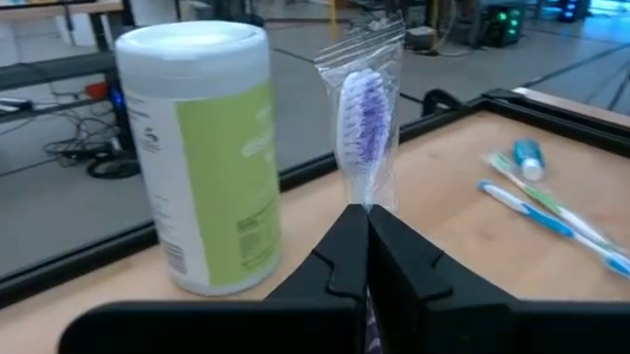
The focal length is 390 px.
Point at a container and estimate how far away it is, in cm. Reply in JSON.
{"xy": [195, 64], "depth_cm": 23.9}
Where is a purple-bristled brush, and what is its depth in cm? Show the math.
Location: (364, 115)
Endpoints: (357, 201), (368, 69)
Apparent size = √((368 − 357)² + (201 − 69)²) = 132 px
Actual size ≈ 3.6 cm
Distance = focal length × actual size / apparent size = 390 × 3.6 / 132 = 10.6 cm
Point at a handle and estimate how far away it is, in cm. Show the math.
Location: (499, 193)
Endpoints: (480, 183), (573, 235)
Apparent size = √((573 − 480)² + (235 − 183)²) = 107 px
Actual size ≈ 11.3 cm
Distance = focal length × actual size / apparent size = 390 × 11.3 / 107 = 41.2 cm
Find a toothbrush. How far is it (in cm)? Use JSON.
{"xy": [618, 264], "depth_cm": 35.7}
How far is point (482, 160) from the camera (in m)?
0.542
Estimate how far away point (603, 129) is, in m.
0.610
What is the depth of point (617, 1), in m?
4.697
